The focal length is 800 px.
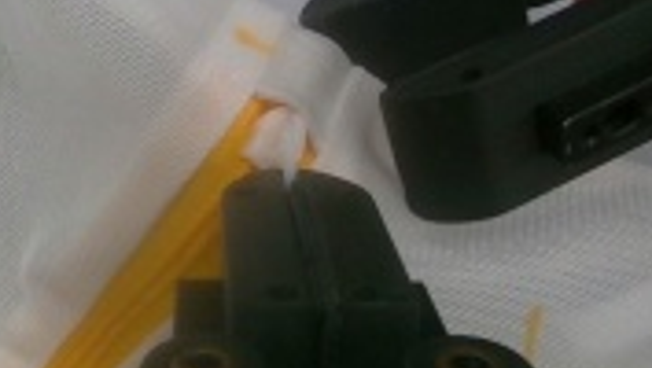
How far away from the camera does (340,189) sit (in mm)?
110

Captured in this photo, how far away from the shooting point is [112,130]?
0.12 metres

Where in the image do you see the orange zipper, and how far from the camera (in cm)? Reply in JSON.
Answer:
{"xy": [123, 314], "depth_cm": 12.1}

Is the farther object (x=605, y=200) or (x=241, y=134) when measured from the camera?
(x=605, y=200)

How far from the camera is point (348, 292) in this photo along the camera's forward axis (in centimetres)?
8.1

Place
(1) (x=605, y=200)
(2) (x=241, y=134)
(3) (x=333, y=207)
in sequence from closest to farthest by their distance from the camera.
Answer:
(3) (x=333, y=207), (2) (x=241, y=134), (1) (x=605, y=200)

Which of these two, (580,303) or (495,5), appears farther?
(495,5)

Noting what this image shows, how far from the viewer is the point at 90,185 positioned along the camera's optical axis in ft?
0.41

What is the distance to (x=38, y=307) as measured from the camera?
0.418 feet

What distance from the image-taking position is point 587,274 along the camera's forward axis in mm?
136

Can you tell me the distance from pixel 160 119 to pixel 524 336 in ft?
0.22

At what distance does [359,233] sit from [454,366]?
0.078 ft

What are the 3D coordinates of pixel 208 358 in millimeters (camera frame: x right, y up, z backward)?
(-11, -16, -73)

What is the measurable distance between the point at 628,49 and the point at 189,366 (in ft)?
0.32

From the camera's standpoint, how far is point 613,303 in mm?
134

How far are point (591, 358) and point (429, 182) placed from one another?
38 mm

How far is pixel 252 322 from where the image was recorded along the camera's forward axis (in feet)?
0.27

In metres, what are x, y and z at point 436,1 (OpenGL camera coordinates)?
(0.021, 0.036, -0.161)
